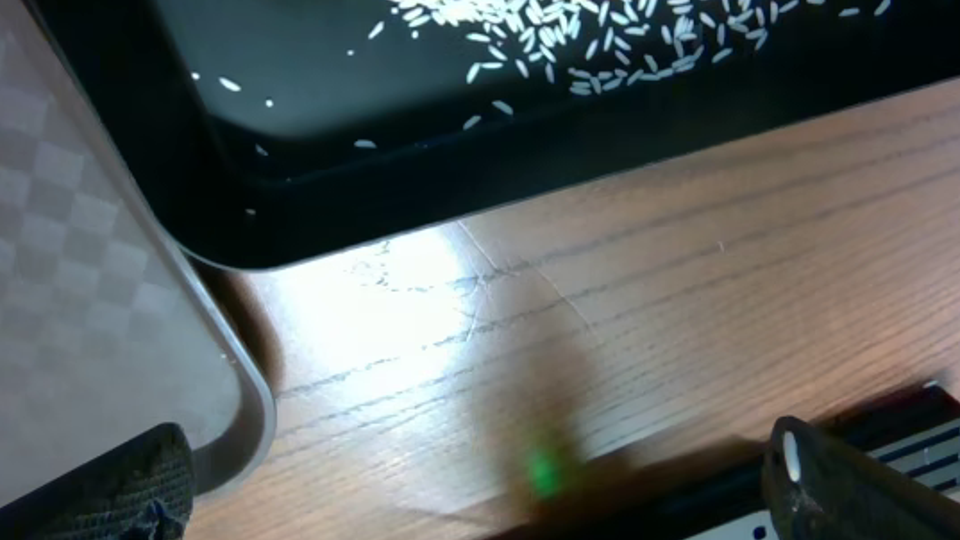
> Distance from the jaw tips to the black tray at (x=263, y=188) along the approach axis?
4.2 inches.
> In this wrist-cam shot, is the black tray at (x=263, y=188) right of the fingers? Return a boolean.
False
